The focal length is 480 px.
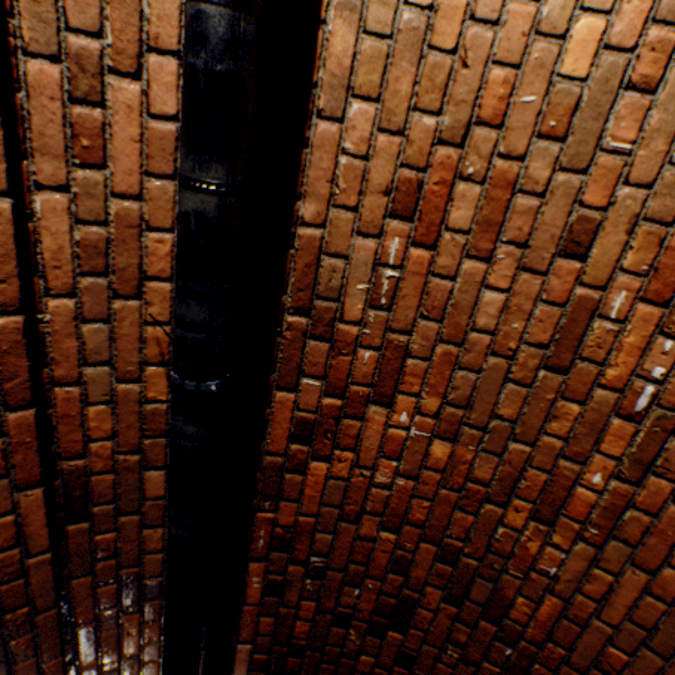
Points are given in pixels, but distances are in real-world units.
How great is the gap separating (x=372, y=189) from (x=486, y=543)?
4.96 feet

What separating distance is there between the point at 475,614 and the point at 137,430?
5.58 ft

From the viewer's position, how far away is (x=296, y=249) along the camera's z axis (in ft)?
5.23

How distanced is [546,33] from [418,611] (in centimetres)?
233

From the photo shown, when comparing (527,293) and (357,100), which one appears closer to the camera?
(357,100)

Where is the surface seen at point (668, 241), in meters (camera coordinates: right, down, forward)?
(0.99, -0.28, 1.42)

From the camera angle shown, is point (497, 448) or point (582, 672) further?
point (582, 672)

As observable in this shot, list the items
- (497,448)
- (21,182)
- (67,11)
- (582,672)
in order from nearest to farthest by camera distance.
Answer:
(67,11) → (21,182) → (497,448) → (582,672)

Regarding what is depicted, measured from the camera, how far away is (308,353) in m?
1.76

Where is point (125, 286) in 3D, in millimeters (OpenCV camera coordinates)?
(-670, -157, 1527)

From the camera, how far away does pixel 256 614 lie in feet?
7.69

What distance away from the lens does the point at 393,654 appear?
7.78 feet

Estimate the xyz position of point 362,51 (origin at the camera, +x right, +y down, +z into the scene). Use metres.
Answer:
(0.07, -0.80, 1.38)

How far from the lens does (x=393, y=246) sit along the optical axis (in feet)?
5.25

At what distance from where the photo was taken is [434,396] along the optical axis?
70.8 inches

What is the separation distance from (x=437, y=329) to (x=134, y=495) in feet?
4.46

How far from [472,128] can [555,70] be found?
0.26 meters

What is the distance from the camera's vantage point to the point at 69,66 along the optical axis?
125 centimetres

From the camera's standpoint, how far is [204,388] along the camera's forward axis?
4.09 feet

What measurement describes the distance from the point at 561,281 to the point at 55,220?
1544mm

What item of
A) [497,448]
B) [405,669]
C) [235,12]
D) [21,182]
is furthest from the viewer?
[405,669]

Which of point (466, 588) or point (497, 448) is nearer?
point (497, 448)

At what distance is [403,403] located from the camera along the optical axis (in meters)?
1.83
